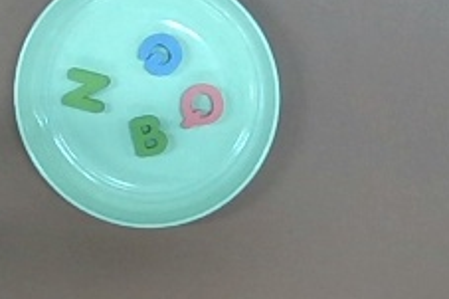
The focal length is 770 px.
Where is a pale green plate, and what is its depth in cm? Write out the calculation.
Position in the image: (103, 175)
Opposite edges: (14, 97), (279, 97)
Size in the image = 279 − 14 = 265 px
True size ≈ 19.8 cm
Distance from the camera = focal length × true size / size in the image = 770 × 19.8 / 265 = 57.5 cm
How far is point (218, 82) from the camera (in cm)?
59.0
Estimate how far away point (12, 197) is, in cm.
61.4
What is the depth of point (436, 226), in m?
0.612
